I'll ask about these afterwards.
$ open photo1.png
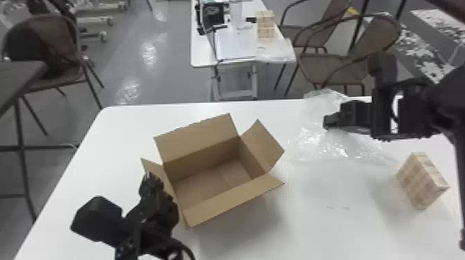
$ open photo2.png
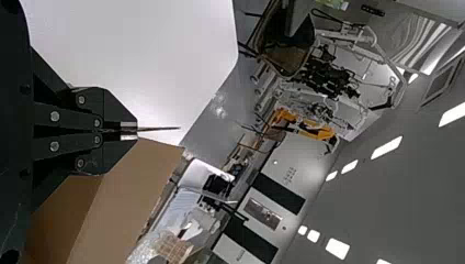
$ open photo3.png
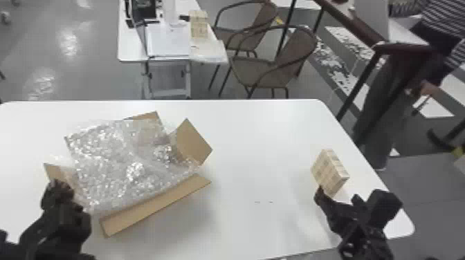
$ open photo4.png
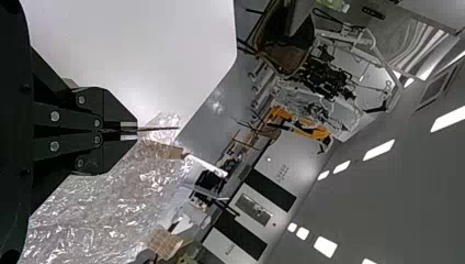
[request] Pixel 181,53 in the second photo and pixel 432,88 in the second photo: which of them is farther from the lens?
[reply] pixel 432,88 in the second photo
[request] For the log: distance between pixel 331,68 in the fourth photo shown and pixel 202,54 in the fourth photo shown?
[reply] 2.52 metres
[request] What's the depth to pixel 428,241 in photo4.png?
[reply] 2.44 metres
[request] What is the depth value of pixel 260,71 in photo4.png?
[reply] 3.82 metres
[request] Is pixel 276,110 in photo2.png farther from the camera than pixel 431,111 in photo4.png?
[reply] yes
